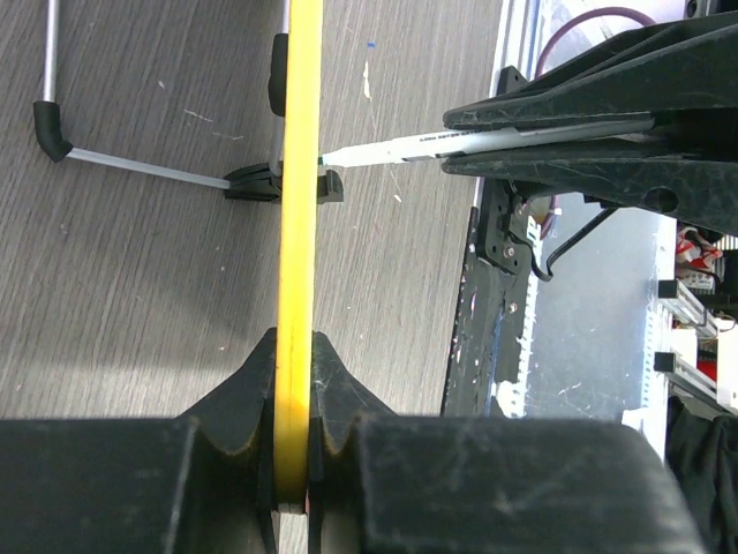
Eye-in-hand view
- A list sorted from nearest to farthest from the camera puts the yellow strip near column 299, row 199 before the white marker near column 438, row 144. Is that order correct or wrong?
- Correct
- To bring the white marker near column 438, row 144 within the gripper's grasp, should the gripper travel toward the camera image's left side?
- No
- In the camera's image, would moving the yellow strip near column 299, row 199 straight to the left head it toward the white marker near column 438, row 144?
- No
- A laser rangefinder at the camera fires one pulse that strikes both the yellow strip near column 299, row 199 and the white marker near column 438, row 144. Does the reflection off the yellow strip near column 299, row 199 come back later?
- No
